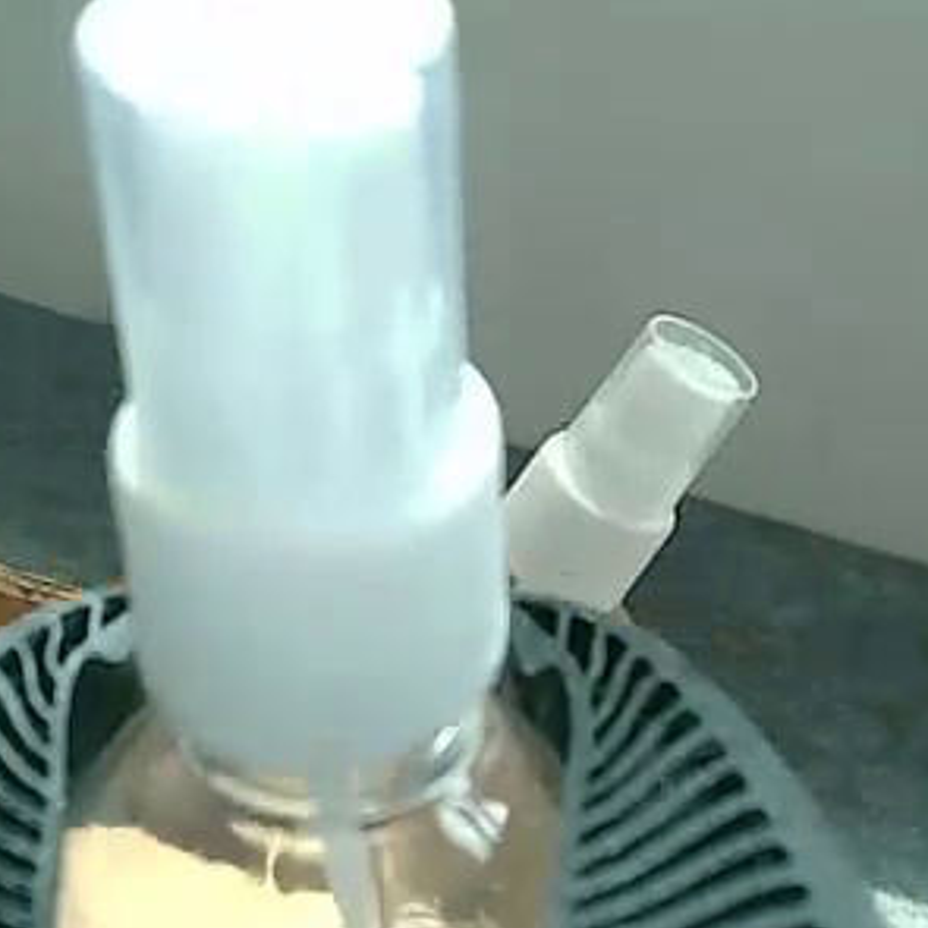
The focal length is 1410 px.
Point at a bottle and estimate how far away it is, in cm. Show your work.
Pixel: (599, 489)
Edge pixels: (566, 425), (674, 501)
Apparent size = sqrt((674 - 566)^2 + (501 - 425)^2) = 132 px
True size ≈ 1.8 cm
Depth = focal length * true size / apparent size = 1410 * 1.8 / 132 = 19.2 cm
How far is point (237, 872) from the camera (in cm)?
9.8
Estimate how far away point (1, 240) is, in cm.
42.8
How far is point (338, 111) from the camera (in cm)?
8.1
